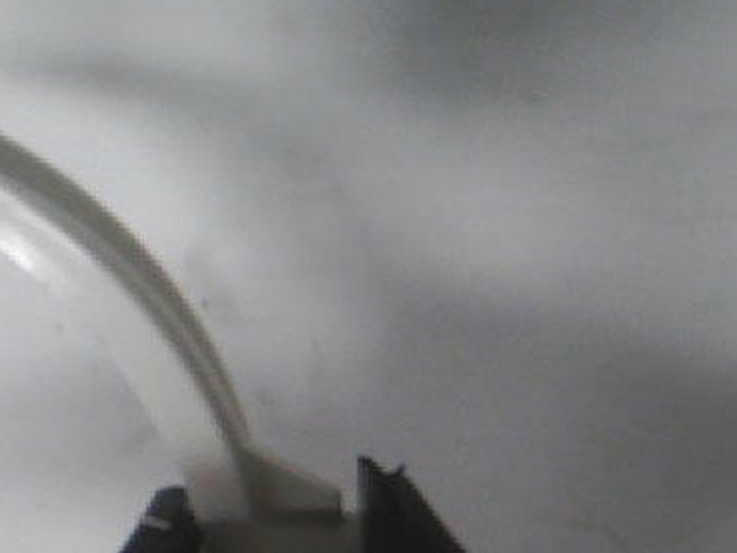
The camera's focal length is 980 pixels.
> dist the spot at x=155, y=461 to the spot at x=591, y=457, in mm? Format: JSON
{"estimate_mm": 80}
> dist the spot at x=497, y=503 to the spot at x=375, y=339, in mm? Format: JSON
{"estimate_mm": 39}
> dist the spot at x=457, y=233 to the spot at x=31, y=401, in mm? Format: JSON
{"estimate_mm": 84}
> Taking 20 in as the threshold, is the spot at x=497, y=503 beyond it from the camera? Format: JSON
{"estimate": false}
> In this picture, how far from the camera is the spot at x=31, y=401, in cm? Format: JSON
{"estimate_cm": 17.9}
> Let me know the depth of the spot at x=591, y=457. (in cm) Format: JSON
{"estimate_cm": 18.4}
